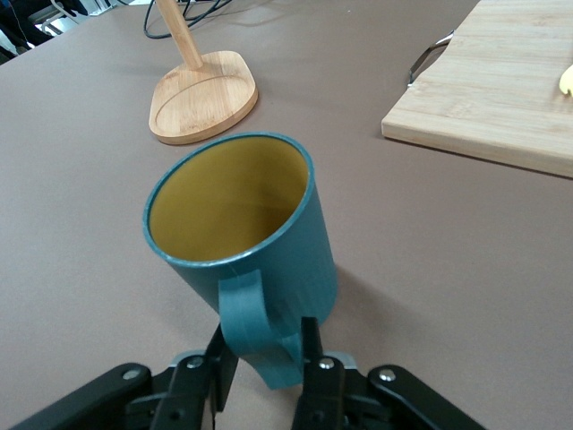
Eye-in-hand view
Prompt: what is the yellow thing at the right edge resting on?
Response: it's on the light wooden board.

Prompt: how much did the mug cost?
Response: can't tell from the photo

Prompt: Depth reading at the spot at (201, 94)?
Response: Approximately 0.433 m

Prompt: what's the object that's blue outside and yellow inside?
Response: it's a mug with a handle.

